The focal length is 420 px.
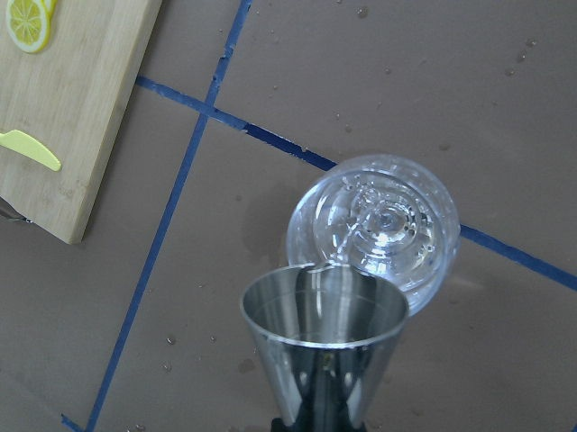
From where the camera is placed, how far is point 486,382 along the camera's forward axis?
1.119ft

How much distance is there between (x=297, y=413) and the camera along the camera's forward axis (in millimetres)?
176

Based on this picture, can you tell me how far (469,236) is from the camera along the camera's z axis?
33.5cm

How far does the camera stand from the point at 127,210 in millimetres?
434

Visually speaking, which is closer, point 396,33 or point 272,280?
point 272,280

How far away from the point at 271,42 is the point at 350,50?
0.071 m

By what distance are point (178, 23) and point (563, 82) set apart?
0.328 metres

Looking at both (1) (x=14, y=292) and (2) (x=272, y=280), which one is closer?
(2) (x=272, y=280)

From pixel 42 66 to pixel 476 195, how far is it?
435 millimetres

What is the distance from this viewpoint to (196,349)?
16.76 inches

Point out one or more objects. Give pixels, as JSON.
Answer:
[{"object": "jigger", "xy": [324, 328]}]

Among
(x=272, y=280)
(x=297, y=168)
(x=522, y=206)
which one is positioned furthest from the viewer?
(x=297, y=168)

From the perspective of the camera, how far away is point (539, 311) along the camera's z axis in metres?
0.324

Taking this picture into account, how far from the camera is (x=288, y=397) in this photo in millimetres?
176

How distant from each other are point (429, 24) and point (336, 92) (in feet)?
0.287

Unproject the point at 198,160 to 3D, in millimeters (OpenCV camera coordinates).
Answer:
(-87, -56, 403)

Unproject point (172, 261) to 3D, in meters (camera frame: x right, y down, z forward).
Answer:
(-0.118, 0.044, 0.424)

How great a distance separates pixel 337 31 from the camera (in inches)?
13.81
